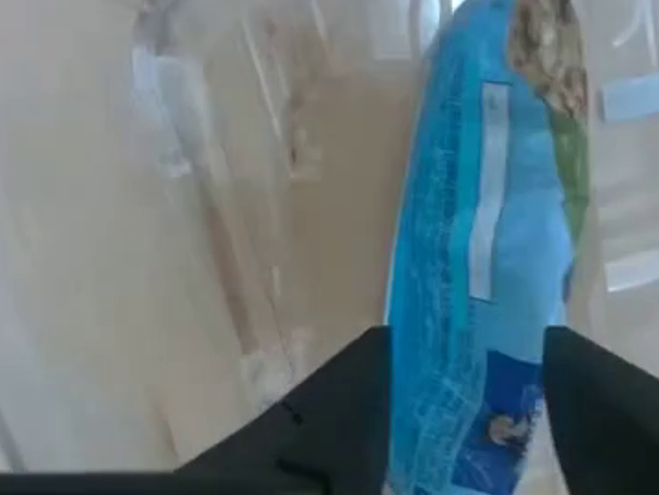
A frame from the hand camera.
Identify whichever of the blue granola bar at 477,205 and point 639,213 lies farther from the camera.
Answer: point 639,213
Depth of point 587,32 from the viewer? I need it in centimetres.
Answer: about 13.5 centimetres
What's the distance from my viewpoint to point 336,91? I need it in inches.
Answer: about 5.5 inches
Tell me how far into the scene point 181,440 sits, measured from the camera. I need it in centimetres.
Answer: about 15.8 centimetres
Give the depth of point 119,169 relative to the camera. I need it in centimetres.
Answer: about 14.7 centimetres
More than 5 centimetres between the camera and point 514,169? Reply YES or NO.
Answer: YES
